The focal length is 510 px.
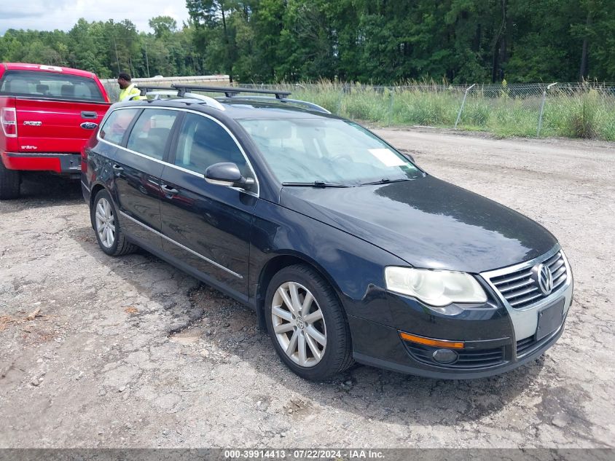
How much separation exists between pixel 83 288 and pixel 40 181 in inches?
222

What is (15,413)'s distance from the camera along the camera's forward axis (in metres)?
2.83

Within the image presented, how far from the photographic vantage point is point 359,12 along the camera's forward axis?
5378 centimetres

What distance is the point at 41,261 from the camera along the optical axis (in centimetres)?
516

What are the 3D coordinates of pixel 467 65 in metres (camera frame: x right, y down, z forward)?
(14.00, -14.48, 44.46)

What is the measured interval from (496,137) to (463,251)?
47.8ft

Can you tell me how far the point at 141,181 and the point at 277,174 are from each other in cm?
160

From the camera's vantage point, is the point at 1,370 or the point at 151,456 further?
the point at 1,370

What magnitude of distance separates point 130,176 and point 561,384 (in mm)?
3787

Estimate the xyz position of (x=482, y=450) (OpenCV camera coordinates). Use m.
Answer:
(0.88, 1.10, 2.54)

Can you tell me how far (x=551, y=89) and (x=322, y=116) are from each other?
14820 mm

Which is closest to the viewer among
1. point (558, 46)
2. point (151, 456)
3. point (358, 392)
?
point (151, 456)

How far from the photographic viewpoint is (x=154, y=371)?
10.7 ft

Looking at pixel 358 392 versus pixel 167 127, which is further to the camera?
pixel 167 127

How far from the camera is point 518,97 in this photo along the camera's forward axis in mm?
17776

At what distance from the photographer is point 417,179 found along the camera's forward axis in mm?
4031

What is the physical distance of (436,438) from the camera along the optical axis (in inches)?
104

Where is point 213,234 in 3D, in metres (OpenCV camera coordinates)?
(-0.68, 0.03, 3.67)

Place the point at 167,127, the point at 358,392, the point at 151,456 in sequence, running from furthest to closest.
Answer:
the point at 167,127, the point at 358,392, the point at 151,456

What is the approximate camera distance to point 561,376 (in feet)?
10.4

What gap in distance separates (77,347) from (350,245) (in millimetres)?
2098

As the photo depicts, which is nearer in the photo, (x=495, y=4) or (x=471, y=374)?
(x=471, y=374)

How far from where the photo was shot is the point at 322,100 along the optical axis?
22156 mm
